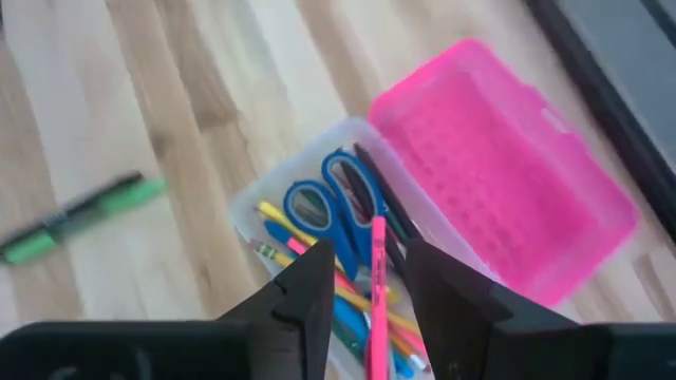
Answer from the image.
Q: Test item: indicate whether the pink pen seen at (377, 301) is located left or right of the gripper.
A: right
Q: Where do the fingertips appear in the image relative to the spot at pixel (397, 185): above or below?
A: Below.
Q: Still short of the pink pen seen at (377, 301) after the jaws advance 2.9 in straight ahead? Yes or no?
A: Yes.
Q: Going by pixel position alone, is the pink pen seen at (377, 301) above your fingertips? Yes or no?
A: No.
